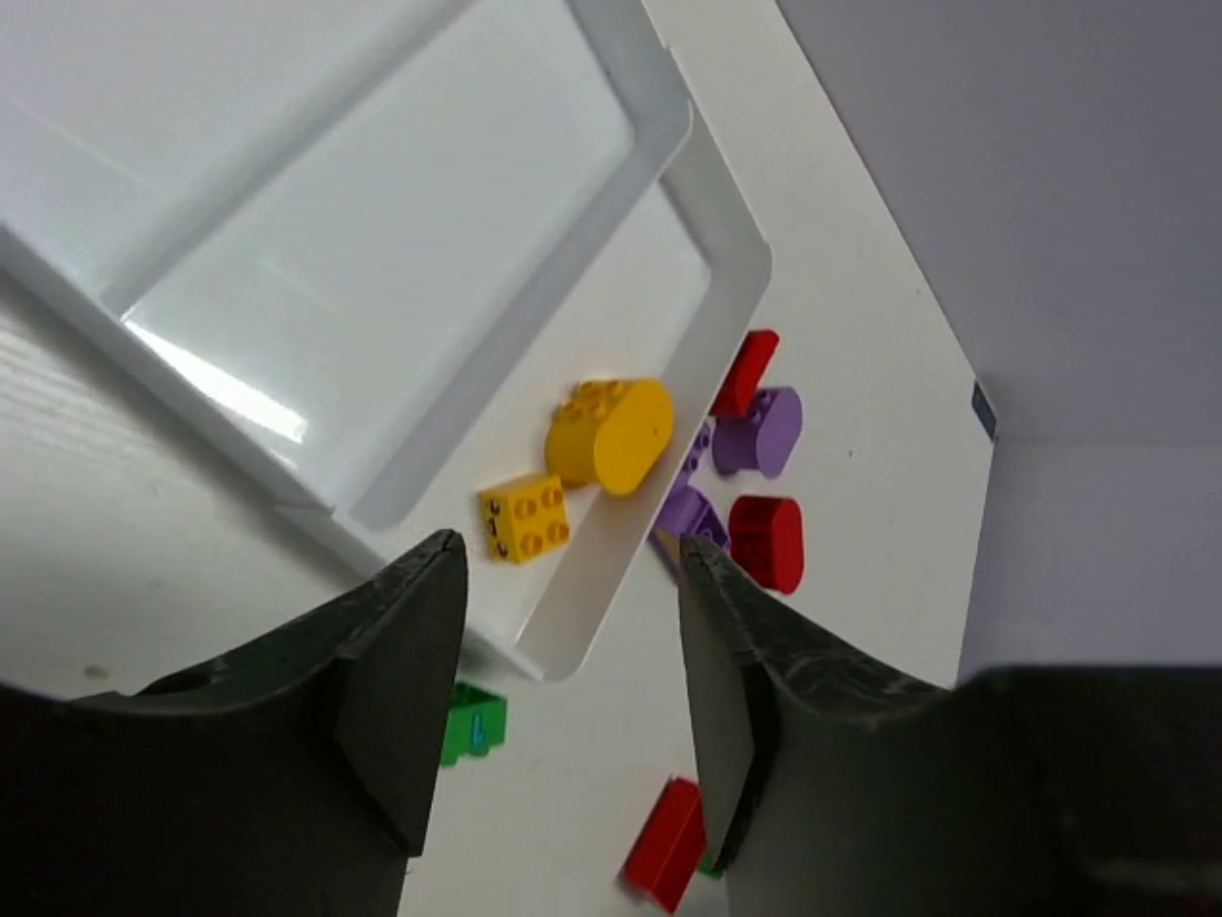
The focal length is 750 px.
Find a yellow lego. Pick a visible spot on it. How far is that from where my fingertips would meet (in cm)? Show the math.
Where the fingertips would meet: pixel (569, 550), depth ≈ 14.9 cm
Yellow lego: pixel (608, 434), depth ≈ 33.9 cm
Ahead = object depth - fingertip depth = 33.9 - 14.9 = 19.0 cm
Right of the fingertips ≈ 1.0 cm
Down from the fingertips ≈ -3.1 cm
Straight-line distance = sqrt(ahead^2 + right^2 + down^2) = sqrt(19.0^2 + 1.0^2 + (-3.1)^2) = 19.3 cm
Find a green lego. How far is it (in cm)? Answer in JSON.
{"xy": [478, 721], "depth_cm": 29.3}
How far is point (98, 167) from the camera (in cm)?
21.5
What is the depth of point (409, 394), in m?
0.297
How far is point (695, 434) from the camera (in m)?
0.372
